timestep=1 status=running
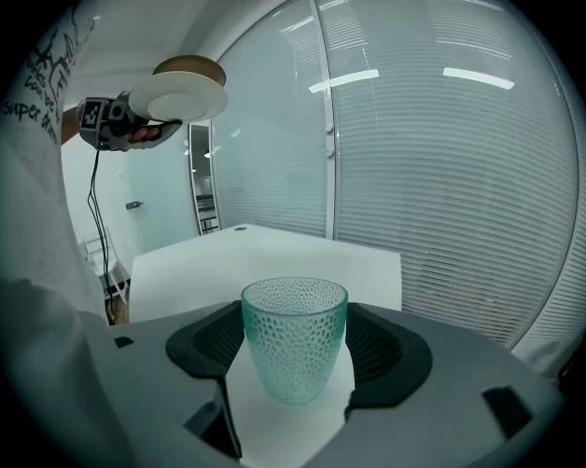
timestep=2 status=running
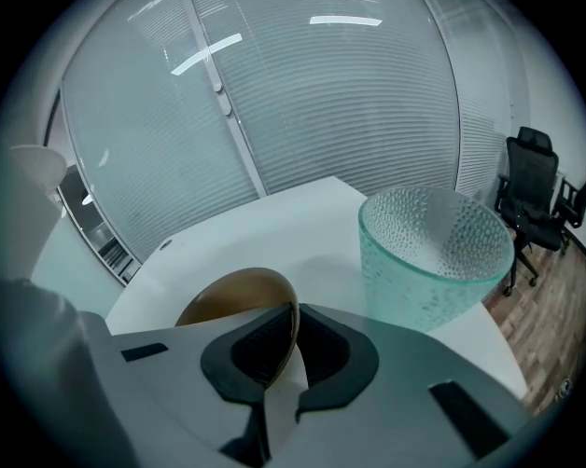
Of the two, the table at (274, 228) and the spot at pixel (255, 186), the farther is the spot at pixel (255, 186).
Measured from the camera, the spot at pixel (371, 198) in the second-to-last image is 47.0 cm away.
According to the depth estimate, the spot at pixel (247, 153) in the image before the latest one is 80.2 cm from the camera.
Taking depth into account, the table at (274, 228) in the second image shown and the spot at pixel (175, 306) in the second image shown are 25.2 cm apart.
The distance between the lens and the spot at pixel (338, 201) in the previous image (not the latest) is 54.6 cm.
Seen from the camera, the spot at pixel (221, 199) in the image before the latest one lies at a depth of 114.4 cm.
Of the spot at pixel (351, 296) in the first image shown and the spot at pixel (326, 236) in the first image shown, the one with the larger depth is the spot at pixel (326, 236) in the first image shown.
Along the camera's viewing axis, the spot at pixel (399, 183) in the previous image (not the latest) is 39.4 cm out.
